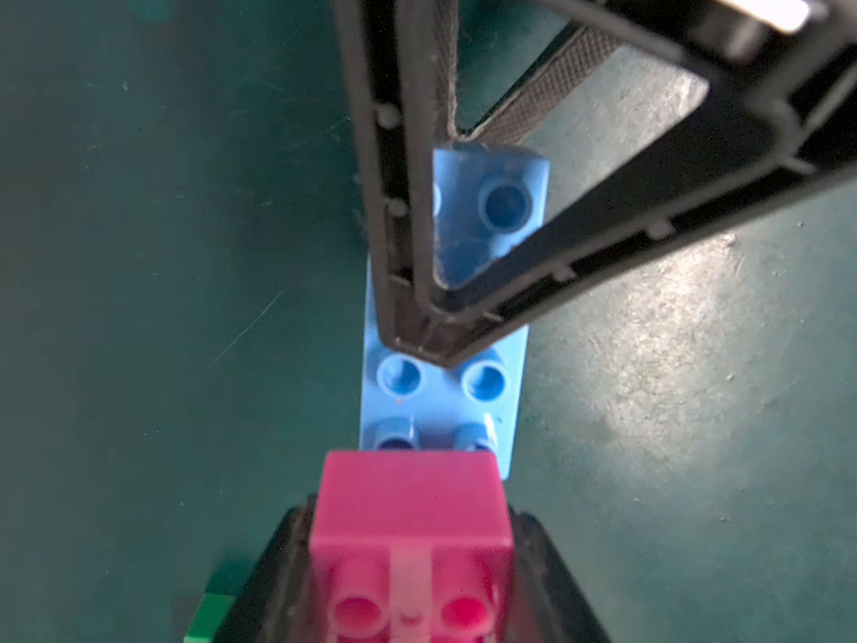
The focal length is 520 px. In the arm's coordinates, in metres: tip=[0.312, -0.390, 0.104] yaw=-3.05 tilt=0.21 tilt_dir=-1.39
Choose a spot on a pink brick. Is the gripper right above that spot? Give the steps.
Pink brick: at (411, 573)
Going straight down, the gripper lands at: (418, 546)
Error right in the picture ≈ 0.000 m
Error up in the picture ≈ 0.007 m (measured parallel to the ground, though from here the point appears below the landing spot)
Picture right, in the arm's axes = (cos(yaw), sin(yaw)) = (cos(-3.05), sin(-3.05)) = (-0.996, -0.091)
Picture up, in the arm's axes = (-sin(yaw), cos(yaw)) = (0.091, -0.996)
Move = error right × picture right + error up × picture up = 0.000 × (-0.996, -0.091) + 0.007 × (0.091, -0.996) = (0.001, -0.007) m
New position = tip + move = (0.312, -0.390) + (0.001, -0.007) = (0.313, -0.397) m
Distance to move = √(0.001² + (-0.007)²) = 0.007 m
Lined up (within 0.02 m)? 0.007 < 0.02, so yes
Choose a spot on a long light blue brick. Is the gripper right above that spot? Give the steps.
Long light blue brick: at (441, 394)
Going straight down, the gripper lands at: (418, 546)
Error right in the picture ≈ 0.005 m
Error up in the picture ≈ 0.018 m
Picture right, in the arm's axes = (cos(yaw), sin(yaw)) = (cos(-3.05), sin(-3.05)) = (-0.996, -0.091)
Picture up, in the arm's axes = (-sin(yaw), cos(yaw)) = (0.091, -0.996)
Move = error right × picture right + error up × picture up = 0.005 × (-0.996, -0.091) + 0.018 × (0.091, -0.996) = (-0.003, -0.018) m
New position = tip + move = (0.312, -0.390) + (-0.003, -0.018) = (0.309, -0.408) m
Distance to move = √((-0.003)² + (-0.018)²) = 0.018 m
Lined up (within 0.02 m)? 0.018 < 0.02, so yes
